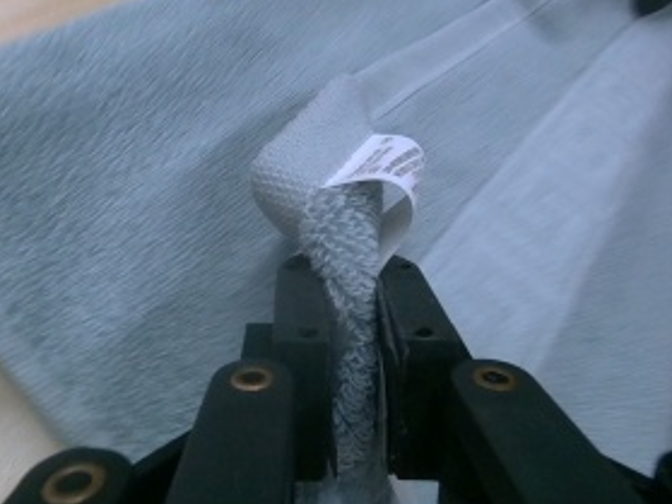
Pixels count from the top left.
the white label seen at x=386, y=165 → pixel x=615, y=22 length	9 in.
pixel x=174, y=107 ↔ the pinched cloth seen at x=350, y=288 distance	3 in.
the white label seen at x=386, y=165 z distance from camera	5 in.
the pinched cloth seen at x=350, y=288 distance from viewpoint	4 in.
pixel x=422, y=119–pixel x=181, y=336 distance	5 in.
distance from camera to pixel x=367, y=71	8 in.
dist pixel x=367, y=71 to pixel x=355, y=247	4 in.
